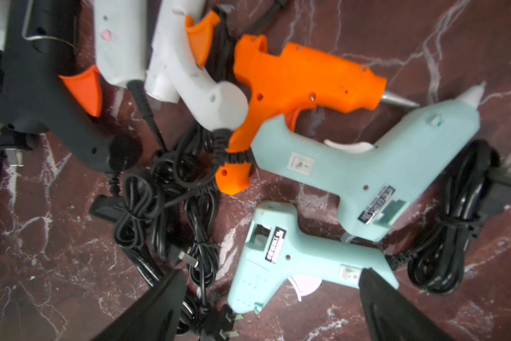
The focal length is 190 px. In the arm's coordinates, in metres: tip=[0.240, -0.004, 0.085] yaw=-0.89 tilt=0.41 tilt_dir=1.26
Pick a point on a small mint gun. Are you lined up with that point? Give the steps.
Small mint gun: pixel (297, 261)
Where the gripper would land: (288, 230)
Gap right in the image ≈ 0.008 m
Gap up in the image ≈ -0.023 m
Image right, in the arm's axes = (cos(yaw), sin(yaw)) = (cos(-0.89), sin(-0.89)) = (0.629, -0.777)
Image up, in the arm's axes = (-sin(yaw), cos(yaw)) = (0.777, 0.629)
Move = gap right * image right + gap up * image up = 0.008 * (0.629, -0.777) + (-0.023) * (0.777, 0.629) = (-0.013, -0.021) m
New position = tip + move = (0.240, -0.004) + (-0.013, -0.021) = (0.227, -0.025) m
Length of the move = sqrt((-0.013)^2 + (-0.021)^2) = 0.025 m
Lined up (within 0.02 m)? 0.025 >= 0.02, so no
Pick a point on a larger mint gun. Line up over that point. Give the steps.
Larger mint gun: pixel (372, 166)
Where the gripper would land: (288, 230)
Gap right in the image ≈ 0.055 m
Gap up in the image ≈ 0.048 m
Image right, in the arm's axes = (cos(yaw), sin(yaw)) = (cos(-0.89), sin(-0.89)) = (0.629, -0.777)
Image up, in the arm's axes = (-sin(yaw), cos(yaw)) = (0.777, 0.629)
Move = gap right * image right + gap up * image up = 0.055 * (0.629, -0.777) + 0.048 * (0.777, 0.629) = (0.072, -0.013) m
New position = tip + move = (0.240, -0.004) + (0.072, -0.013) = (0.312, -0.017) m
Length of the move = sqrt(0.072^2 + (-0.013)^2) = 0.073 m
Lined up before moving (within 0.02 m)? 0.073 >= 0.02, so no
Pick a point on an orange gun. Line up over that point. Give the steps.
Orange gun: pixel (297, 77)
Where the gripper would land: (288, 230)
Gap right in the image ≈ 0.005 m
Gap up in the image ≈ 0.103 m
Image right, in the arm's axes = (cos(yaw), sin(yaw)) = (cos(-0.89), sin(-0.89)) = (0.629, -0.777)
Image up, in the arm's axes = (-sin(yaw), cos(yaw)) = (0.777, 0.629)
Move = gap right * image right + gap up * image up = 0.005 * (0.629, -0.777) + 0.103 * (0.777, 0.629) = (0.083, 0.061) m
New position = tip + move = (0.240, -0.004) + (0.083, 0.061) = (0.323, 0.057) m
Length of the move = sqrt(0.083^2 + 0.061^2) = 0.103 m
Lined up before moving (within 0.02 m)? 0.103 >= 0.02, so no
